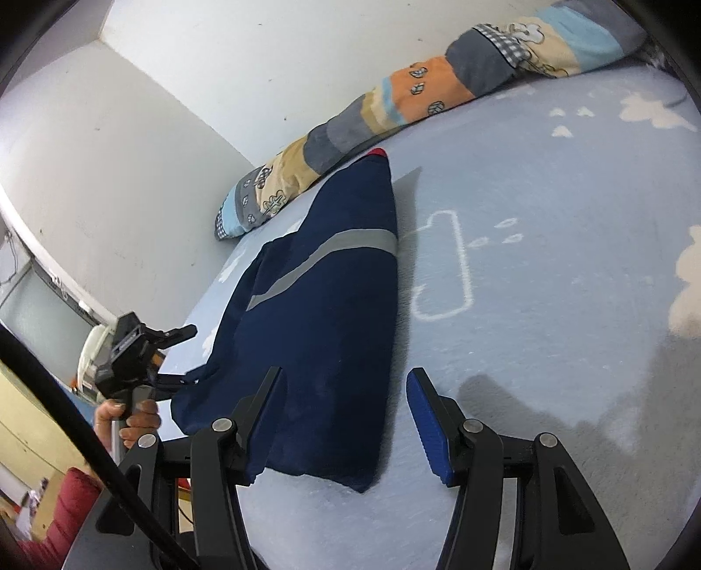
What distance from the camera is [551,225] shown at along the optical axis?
14.8cm

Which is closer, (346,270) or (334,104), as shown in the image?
(346,270)

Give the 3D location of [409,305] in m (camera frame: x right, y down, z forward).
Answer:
(0.049, 0.003, 0.205)

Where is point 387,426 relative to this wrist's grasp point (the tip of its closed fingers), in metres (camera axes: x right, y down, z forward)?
(0.025, 0.042, 0.027)

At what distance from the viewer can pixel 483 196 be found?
22.0cm

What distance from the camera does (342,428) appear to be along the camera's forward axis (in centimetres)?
14.4

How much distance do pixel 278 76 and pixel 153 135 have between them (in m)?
0.642

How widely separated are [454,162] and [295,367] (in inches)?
12.07

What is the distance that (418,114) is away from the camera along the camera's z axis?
48.0 centimetres

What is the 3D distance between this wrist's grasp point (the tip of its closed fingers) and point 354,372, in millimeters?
36

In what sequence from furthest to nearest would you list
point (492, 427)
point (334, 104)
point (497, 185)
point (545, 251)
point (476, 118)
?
point (334, 104) > point (476, 118) > point (497, 185) > point (545, 251) > point (492, 427)

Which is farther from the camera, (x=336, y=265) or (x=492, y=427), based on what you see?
(x=336, y=265)

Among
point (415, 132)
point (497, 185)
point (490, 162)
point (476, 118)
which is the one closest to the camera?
point (497, 185)

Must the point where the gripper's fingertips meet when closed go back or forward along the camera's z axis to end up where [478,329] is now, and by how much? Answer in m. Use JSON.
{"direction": "forward", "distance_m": 0.022}

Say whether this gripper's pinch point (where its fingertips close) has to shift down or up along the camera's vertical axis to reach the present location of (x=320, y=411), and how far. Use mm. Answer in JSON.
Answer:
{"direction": "down", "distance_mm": 30}

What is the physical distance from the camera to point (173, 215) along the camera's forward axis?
90.6 centimetres

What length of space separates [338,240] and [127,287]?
907 mm

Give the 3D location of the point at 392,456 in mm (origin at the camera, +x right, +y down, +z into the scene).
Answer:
(28, 92, 140)

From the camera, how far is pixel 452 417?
3.16 inches

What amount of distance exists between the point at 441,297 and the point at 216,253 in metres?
1.076

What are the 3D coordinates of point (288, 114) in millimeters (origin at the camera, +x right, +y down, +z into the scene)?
(-269, -868, 1008)

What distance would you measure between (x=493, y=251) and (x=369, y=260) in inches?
3.85

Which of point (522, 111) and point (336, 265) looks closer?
point (336, 265)

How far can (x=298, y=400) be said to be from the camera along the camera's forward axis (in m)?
0.172

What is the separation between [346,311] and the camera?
0.191m

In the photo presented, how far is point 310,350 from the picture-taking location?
19.3 cm

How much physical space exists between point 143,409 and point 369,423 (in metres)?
0.272
